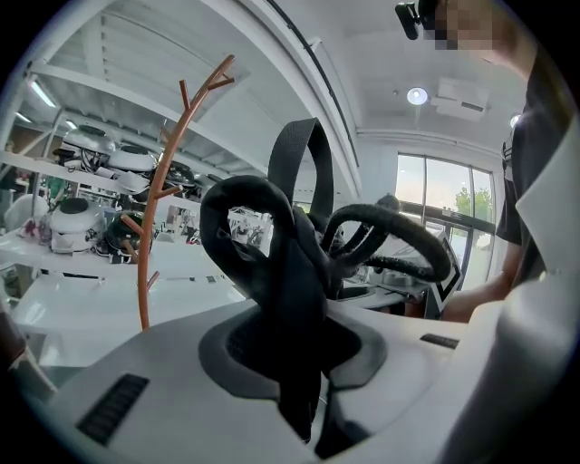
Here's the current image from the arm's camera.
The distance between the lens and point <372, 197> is 372.6 cm.
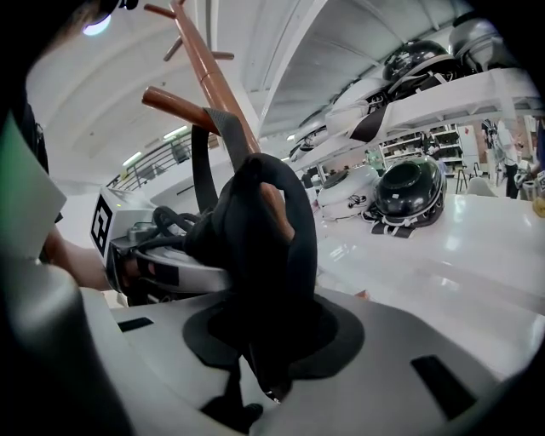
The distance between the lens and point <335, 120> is 29.8 cm.
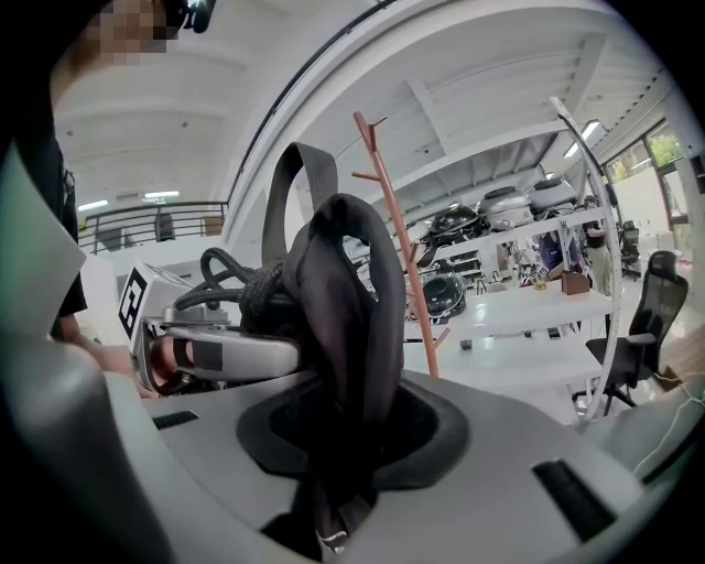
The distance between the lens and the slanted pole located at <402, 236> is 51.3 cm.
